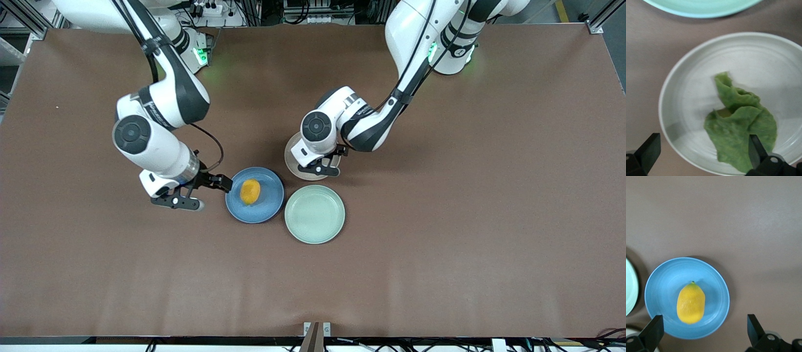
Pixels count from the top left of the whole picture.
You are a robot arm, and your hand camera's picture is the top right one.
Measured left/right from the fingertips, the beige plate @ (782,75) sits 0.09 metres right.
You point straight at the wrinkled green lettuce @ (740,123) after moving 0.04 metres right and 0.01 metres up.
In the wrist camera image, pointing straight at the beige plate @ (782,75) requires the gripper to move up.
